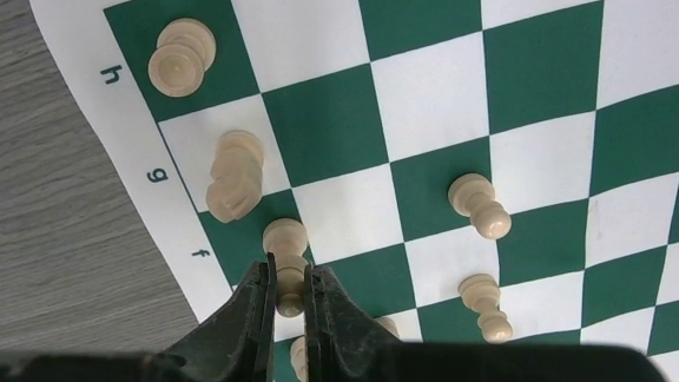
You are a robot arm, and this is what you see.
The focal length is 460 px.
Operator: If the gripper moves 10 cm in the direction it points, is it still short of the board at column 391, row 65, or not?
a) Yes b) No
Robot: b
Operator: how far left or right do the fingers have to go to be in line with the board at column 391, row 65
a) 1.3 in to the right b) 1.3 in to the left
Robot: a
